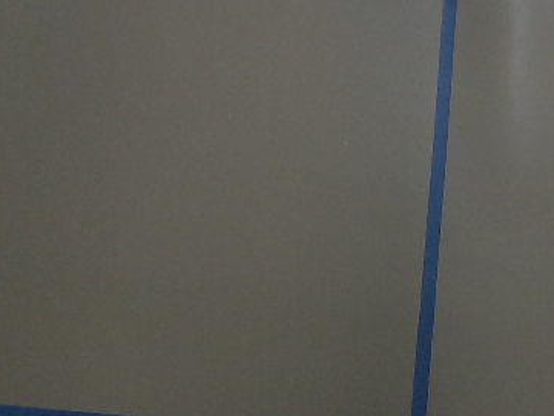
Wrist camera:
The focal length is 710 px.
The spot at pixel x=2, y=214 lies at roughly 42 centimeters from the camera.
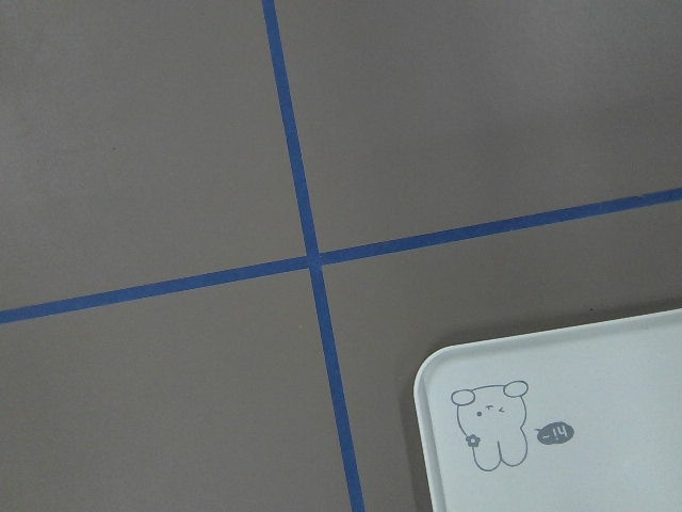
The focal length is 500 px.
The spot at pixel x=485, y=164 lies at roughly 39 centimeters from the camera.
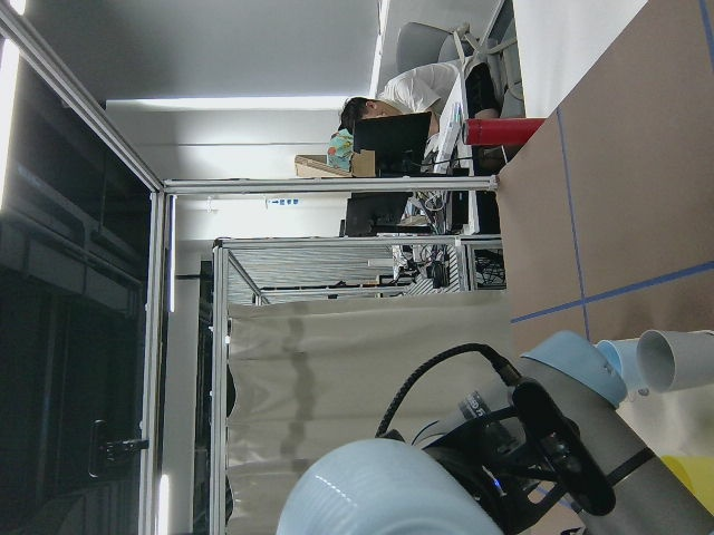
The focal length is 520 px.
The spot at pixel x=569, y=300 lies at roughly 102 centimeters from the camera.
